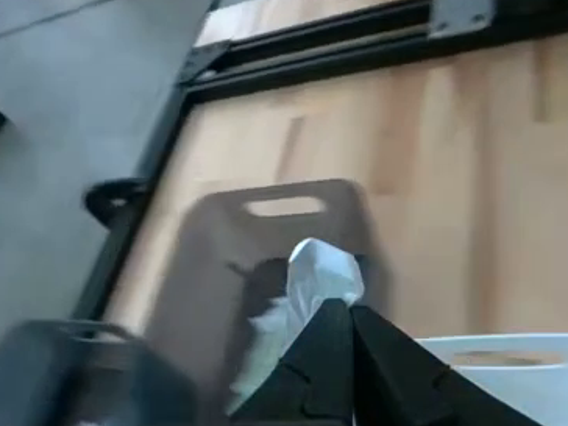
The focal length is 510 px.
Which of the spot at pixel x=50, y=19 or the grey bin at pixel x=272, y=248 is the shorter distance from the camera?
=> the grey bin at pixel x=272, y=248
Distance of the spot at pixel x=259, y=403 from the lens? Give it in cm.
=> 6.4 cm
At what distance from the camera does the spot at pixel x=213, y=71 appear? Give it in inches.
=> 23.5 in
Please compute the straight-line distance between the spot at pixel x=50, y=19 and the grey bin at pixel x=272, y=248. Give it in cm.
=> 404.7 cm
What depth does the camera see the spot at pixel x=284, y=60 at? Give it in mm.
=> 547 mm
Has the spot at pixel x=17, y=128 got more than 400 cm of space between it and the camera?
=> nope
